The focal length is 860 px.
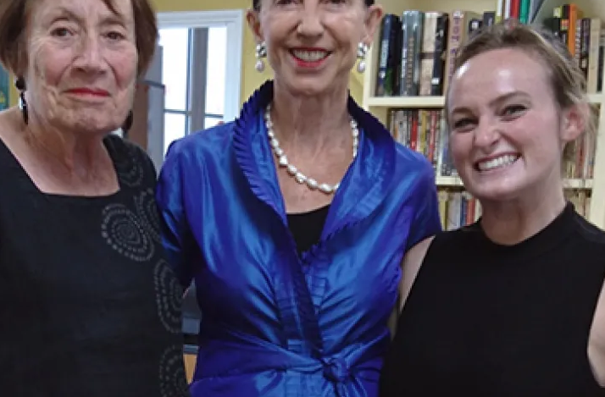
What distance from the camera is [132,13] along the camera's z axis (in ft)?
4.08

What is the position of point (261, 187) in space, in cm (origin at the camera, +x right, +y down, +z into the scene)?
(-6, -2, 135)

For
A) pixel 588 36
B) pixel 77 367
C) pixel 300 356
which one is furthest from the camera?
pixel 588 36

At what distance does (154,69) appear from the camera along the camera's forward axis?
4.34 m

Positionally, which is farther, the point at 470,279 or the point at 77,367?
the point at 470,279

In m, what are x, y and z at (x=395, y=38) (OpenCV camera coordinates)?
(0.35, -0.60, 3.23)

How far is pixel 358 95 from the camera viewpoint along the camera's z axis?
11.6ft

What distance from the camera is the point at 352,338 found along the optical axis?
1331 mm

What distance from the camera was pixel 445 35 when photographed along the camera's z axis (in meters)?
3.17

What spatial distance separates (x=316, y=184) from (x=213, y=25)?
2.81m

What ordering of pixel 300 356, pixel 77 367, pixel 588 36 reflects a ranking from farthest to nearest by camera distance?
pixel 588 36, pixel 300 356, pixel 77 367

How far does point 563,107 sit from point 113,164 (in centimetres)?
68

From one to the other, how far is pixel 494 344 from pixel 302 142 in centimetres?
44

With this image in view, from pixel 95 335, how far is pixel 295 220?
38cm

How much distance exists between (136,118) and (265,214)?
3.10 metres

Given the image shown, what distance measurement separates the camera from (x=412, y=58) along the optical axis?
10.6 ft

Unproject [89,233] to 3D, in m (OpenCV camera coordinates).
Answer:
(-0.29, 0.05, 1.16)

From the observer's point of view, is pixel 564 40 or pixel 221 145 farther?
pixel 564 40

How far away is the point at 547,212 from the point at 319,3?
0.47 m

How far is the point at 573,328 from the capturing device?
1214 mm

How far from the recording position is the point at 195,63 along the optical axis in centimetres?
433

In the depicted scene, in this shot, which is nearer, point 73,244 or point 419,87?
point 73,244

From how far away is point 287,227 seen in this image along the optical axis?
134cm
